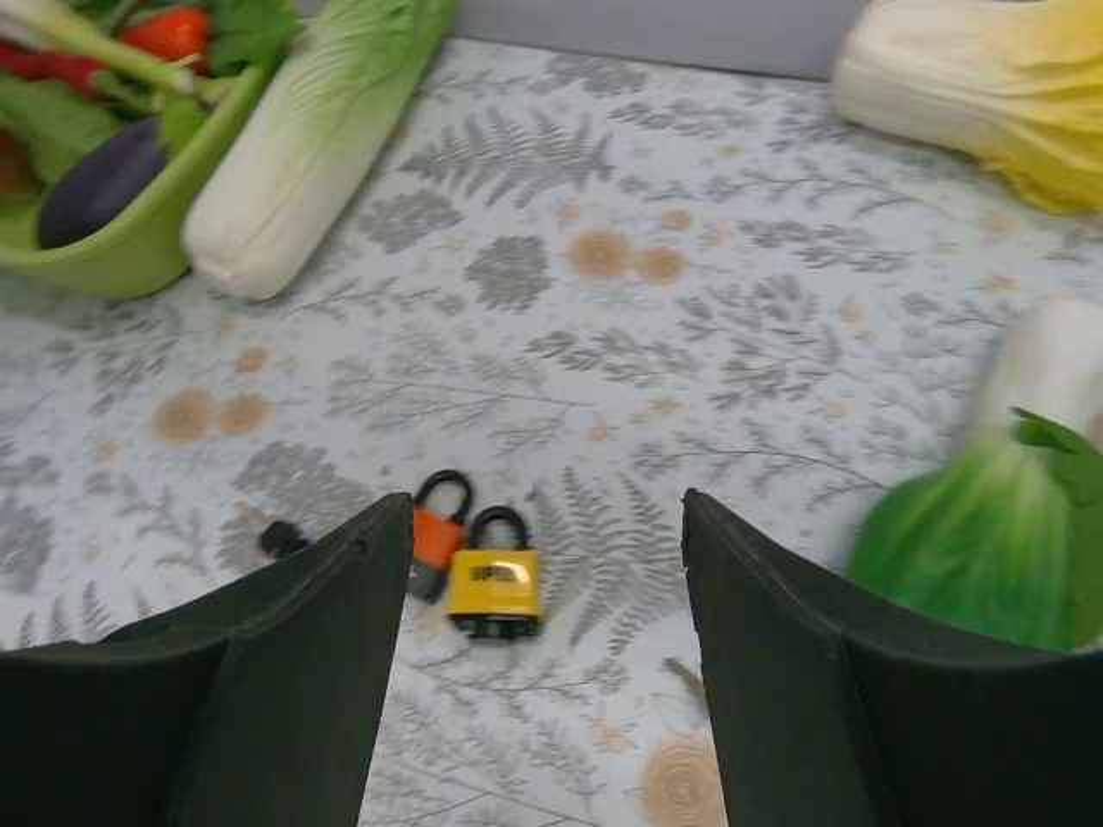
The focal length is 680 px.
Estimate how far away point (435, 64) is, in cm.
53.9
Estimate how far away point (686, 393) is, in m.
0.40
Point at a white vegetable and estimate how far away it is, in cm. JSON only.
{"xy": [331, 107], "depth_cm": 43.7}
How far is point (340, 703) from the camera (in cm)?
9.9
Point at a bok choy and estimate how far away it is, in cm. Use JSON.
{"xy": [978, 543], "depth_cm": 29.0}
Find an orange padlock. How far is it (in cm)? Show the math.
Location: (438, 534)
Endpoints: (419, 596), (450, 471)
Span in pixels = √((450 - 419)² + (596 - 471)²) = 129 px
Real span ≈ 7.3 cm
Depth = focal length · real span / span in pixels = 680 · 7.3 / 129 = 38.5 cm
